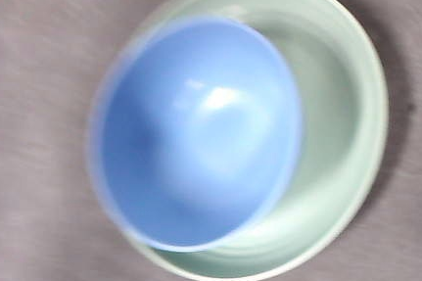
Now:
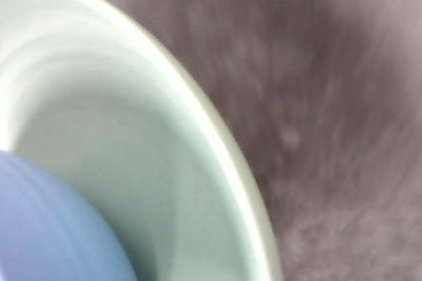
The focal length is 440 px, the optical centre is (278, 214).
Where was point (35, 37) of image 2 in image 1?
out of view
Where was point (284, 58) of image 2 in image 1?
out of view
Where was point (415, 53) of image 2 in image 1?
out of view
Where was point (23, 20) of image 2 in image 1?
out of view
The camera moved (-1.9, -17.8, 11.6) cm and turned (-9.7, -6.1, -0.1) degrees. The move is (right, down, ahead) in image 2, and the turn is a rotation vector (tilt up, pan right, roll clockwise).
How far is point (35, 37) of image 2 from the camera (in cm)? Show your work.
Same point in image 1: out of view, so can't triangulate
Estimated depth ≈ 15.4 cm
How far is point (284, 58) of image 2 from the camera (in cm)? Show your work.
Same point in image 1: out of view, so can't triangulate
Estimated depth ≈ 17.0 cm
